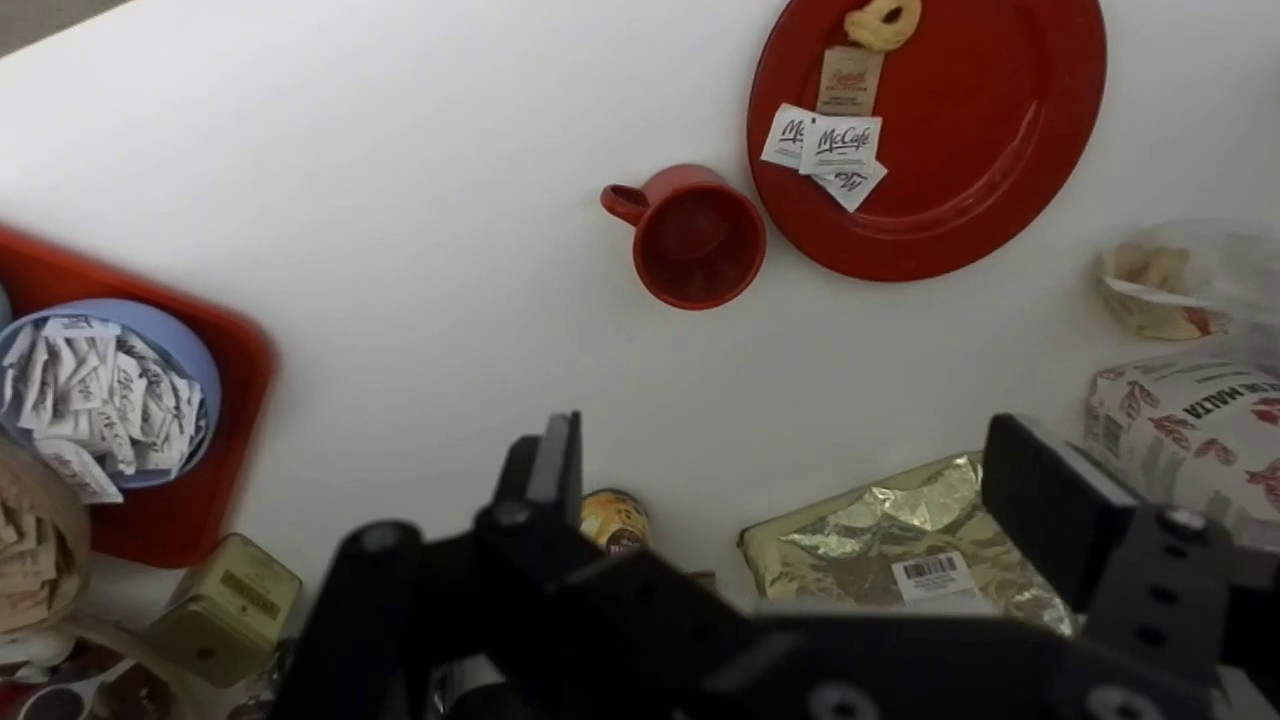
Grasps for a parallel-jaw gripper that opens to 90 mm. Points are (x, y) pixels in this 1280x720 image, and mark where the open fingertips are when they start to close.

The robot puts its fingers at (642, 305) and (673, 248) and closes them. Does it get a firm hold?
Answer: Yes

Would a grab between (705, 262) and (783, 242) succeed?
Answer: Yes

